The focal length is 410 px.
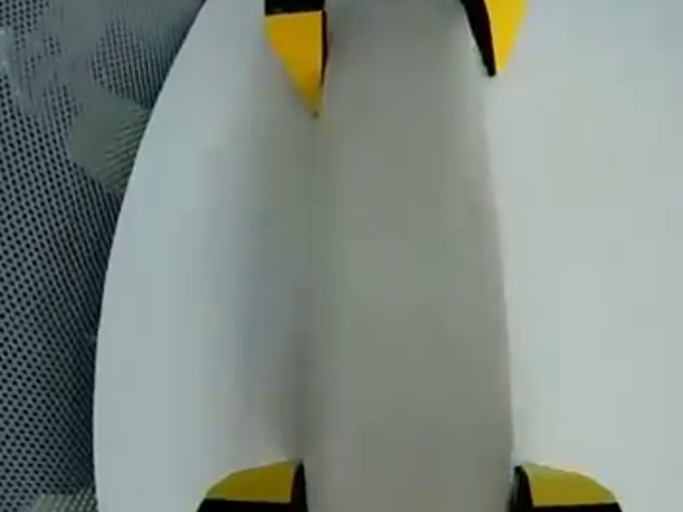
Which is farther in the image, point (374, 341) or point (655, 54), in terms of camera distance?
point (655, 54)

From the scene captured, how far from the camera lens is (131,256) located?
0.522 ft

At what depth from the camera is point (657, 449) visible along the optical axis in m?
0.101

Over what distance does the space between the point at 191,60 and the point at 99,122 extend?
6.0 centimetres

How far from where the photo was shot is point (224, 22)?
0.675 feet

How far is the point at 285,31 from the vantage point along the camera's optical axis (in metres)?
0.135

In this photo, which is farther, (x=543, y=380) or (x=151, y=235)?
(x=151, y=235)

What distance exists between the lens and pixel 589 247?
13.0 cm

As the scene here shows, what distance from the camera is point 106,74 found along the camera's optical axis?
0.571 feet

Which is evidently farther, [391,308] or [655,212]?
[655,212]

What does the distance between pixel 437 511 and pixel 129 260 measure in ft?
0.491

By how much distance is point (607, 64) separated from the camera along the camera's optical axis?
0.160 m

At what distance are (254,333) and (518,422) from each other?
0.094 meters

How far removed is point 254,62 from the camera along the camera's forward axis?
0.187m

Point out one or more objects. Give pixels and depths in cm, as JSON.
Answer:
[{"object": "cutlery case", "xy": [406, 322], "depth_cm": 10.0}]

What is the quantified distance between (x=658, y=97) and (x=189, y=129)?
0.763 ft

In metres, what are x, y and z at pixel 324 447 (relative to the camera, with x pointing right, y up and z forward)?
(-0.005, -0.047, 0.093)

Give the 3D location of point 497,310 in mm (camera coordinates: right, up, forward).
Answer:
(40, -14, 99)
